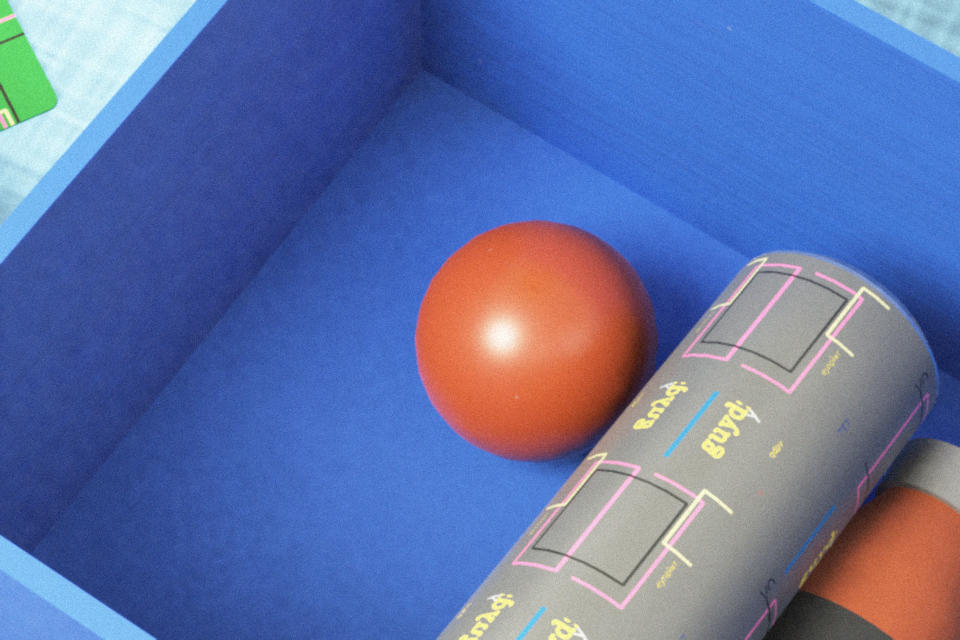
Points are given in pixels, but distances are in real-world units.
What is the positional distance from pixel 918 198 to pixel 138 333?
0.18 m

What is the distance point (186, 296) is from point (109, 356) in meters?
0.03

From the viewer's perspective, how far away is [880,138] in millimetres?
562

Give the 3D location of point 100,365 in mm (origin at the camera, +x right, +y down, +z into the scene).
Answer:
(-86, 10, 581)

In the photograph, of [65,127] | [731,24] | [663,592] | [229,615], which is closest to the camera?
[663,592]

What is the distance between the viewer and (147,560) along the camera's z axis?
605 millimetres

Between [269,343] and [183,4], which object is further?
[183,4]

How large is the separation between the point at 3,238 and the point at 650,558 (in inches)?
5.69

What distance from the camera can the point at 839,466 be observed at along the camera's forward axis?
0.54 m

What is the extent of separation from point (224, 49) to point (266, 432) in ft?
0.36

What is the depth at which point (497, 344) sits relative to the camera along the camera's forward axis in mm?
572

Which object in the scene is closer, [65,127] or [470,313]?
[470,313]

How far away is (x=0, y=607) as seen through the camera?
19.97 inches

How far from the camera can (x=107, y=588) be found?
0.60 meters

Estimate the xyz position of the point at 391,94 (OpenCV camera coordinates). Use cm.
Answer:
(-2.3, -5.8, 65.6)

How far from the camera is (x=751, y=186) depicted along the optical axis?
0.61 meters

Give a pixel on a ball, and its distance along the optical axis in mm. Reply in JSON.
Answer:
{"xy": [535, 340], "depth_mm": 571}

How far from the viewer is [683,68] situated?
1.929 ft
